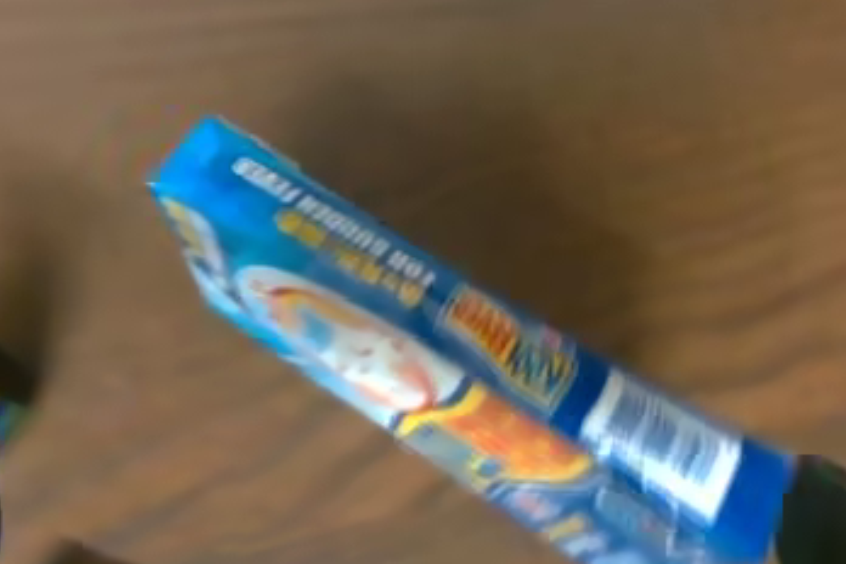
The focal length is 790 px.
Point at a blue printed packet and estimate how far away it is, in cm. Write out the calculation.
Location: (640, 484)
Opposite edges: (159, 199), (763, 558)
Apparent span = √((763 − 159)² + (558 − 199)²) = 703 px
Actual span ≈ 16.5 cm
Depth = focal length × actual span / apparent span = 790 × 16.5 / 703 = 18.5 cm
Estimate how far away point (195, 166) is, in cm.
20.1
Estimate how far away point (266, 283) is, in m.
0.215
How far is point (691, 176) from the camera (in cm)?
31.5
